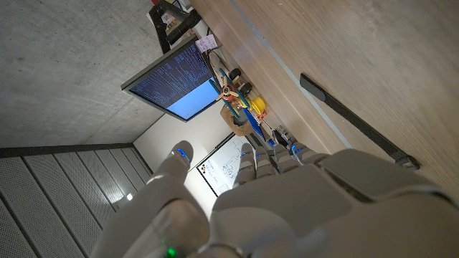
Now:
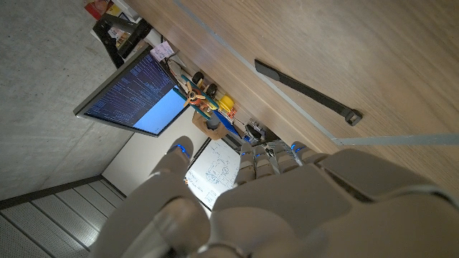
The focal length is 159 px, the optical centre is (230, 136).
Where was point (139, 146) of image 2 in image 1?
[168, 126]
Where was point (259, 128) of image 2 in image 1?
[287, 137]
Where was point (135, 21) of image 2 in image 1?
[187, 10]
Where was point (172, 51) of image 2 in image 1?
[215, 45]
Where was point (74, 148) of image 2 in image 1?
[115, 115]
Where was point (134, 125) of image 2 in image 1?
[168, 107]
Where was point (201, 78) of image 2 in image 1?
[238, 75]
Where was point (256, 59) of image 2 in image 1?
[303, 74]
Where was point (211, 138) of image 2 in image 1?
[235, 133]
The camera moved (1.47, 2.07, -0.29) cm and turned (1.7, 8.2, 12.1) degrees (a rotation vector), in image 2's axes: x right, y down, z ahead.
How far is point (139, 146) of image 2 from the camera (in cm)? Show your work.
In image 1: (168, 126)
Lens distortion: small
Corrected for the turn = (168, 126) rotated by (-1.7, -8.2, -12.1) degrees = (140, 147)
Shift in x = 140 - 139 = 1 px, too small to triangulate
Depth ≈ 222.0 cm
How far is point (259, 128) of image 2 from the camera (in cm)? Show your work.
In image 1: (287, 137)
Lens distortion: small
Corrected for the turn = (287, 137) rotated by (-1.7, -8.2, -12.1) degrees = (262, 132)
Shift in y = 132 - 128 = 4 px, too small to triangulate
Depth ≈ 84.5 cm
